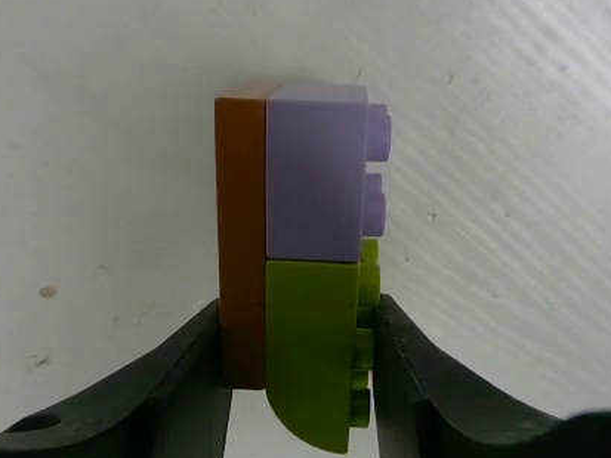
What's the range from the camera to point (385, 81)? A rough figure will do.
Roughly 0.16 meters
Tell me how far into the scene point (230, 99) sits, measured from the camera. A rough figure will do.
Roughly 0.11 meters
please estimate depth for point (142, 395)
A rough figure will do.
Roughly 0.09 meters
